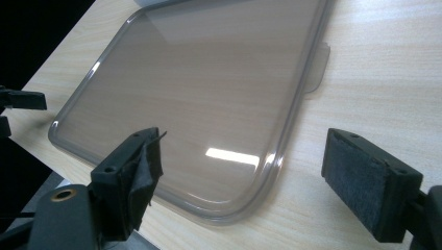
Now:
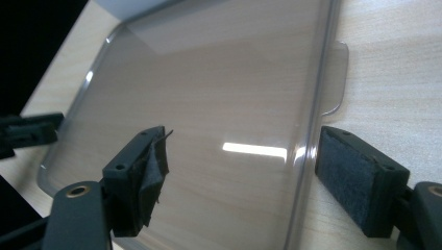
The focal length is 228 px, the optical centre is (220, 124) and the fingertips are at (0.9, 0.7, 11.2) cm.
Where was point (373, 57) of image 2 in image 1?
[350, 55]
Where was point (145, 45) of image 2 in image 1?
[159, 33]
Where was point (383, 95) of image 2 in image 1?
[354, 83]
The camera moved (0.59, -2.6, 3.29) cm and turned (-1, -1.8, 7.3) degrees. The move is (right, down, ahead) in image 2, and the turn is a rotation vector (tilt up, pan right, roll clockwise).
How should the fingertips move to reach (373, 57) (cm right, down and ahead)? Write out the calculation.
Match in image 1: (350, 55)
Lens distortion: small
Corrected for the turn = (350, 55) rotated by (1, 1.8, -7.3) degrees = (350, 32)
Disparity in y = 32 - 57 = -25 px
Pixels from centre = 32 - 124 = -92 px
Depth = (focal length · move down - pixels from centre · move ahead) / disparity = (228 · (-2.6) - (-92) · 3.29) / (-25) = (-592.8 - (-302.68)) / (-25) = -290.12 / (-25) = 11.6 cm
Right of the camera = (x - centre x) · depth / focal length = (373 - 220) · 11.6 / 228 = 7.8 cm
Down from the camera = (y - centre y) · depth / focal length = (57 - 124) · 11.6 / 228 = -3.4 cm
Offset = (right, down, depth) - fingertips = (7.8, -3.4, 11.6) - (0.9, 0.7, 11.2) = (6.9, -4.1, 0.4) cm
If I closed now, would that point be between the fingertips? no
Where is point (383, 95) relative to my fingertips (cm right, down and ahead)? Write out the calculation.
Match in image 1: (354, 83)
Lens distortion: small
Corrected for the turn = (354, 83) rotated by (1, 1.8, -7.3) degrees = (358, 61)
Disparity in y = 61 - 95 = -34 px
Pixels from centre = 61 - 124 = -63 px
Depth = (focal length · move down - pixels from centre · move ahead) / disparity = (228 · (-2.6) - (-63) · 3.29) / (-34) = (-592.8 - (-207.27)) / (-34) = -385.53 / (-34) = 11.3 cm
Right of the camera = (x - centre x) · depth / focal length = (383 - 220) · 11.3 / 228 = 8.1 cm
Down from the camera = (y - centre y) · depth / focal length = (95 - 124) · 11.3 / 228 = -1.4 cm
Offset = (right, down, depth) - fingertips = (8.1, -1.4, 11.3) - (0.9, 0.7, 11.2) = (7.2, -2.1, 0.1) cm
If I closed now, would that point be between the fingertips? no
